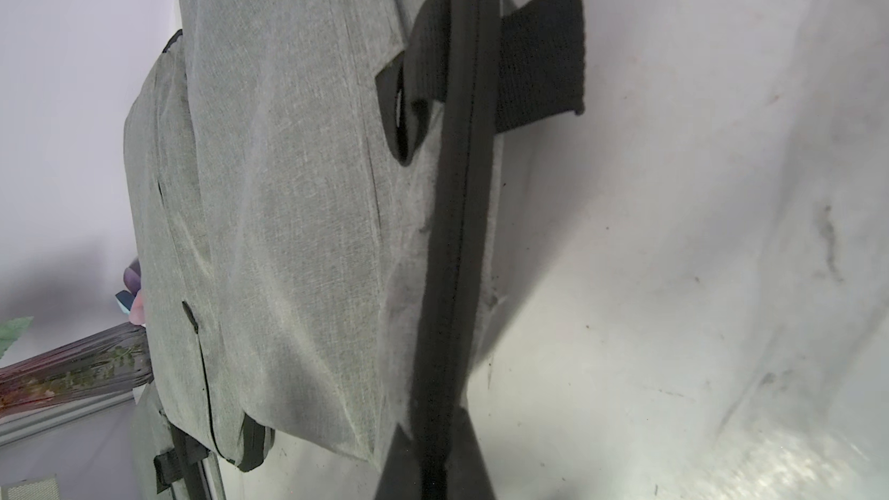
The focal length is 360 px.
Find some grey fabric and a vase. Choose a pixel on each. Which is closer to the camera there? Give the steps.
Grey fabric: pixel (295, 213), depth: about 17.0 cm
Vase: pixel (102, 364), depth: about 57.7 cm
Depths: 17.0 < 57.7
Answer: grey fabric
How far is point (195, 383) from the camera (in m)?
0.37
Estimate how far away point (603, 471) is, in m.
0.15
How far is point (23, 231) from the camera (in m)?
0.52
